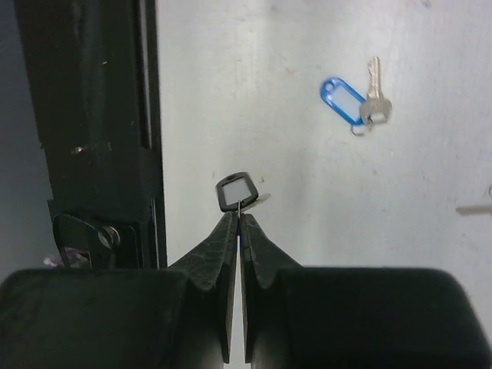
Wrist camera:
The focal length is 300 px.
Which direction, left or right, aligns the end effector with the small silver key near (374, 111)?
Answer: right
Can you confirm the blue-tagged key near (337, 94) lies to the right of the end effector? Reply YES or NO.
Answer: YES
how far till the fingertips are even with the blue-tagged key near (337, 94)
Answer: 13.8 centimetres
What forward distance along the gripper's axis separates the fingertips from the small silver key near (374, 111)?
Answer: 12.4 centimetres
